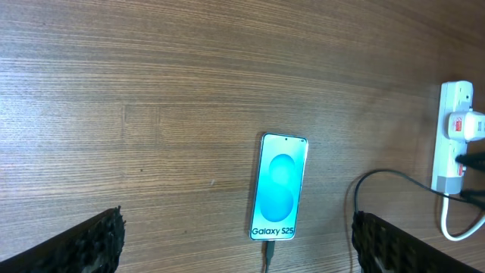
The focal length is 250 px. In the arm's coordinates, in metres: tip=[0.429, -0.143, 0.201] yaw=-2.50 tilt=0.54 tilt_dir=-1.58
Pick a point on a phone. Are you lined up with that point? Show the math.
Phone: pixel (283, 148)
Going straight down, the gripper lands at: (181, 159)
Offset right in the image ≈ 0.135 m
Offset up in the image ≈ 0.012 m
Image right, in the arm's axes = (cos(yaw), sin(yaw)) = (cos(-2.50), sin(-2.50)) = (-0.801, -0.598)
Image up, in the arm's axes = (-sin(yaw), cos(yaw)) = (0.598, -0.801)
Move = offset right × image right + offset up × image up = 0.135 × (-0.801, -0.598) + 0.012 × (0.598, -0.801) = (-0.101, -0.090) m
Target = tip + move = (0.429, -0.143) + (-0.101, -0.090) = (0.328, -0.233) m
Length of the move = √((-0.101)² + (-0.090)²) = 0.135 m
Lined up (within 0.02 m)? 0.135 ≥ 0.02, so no
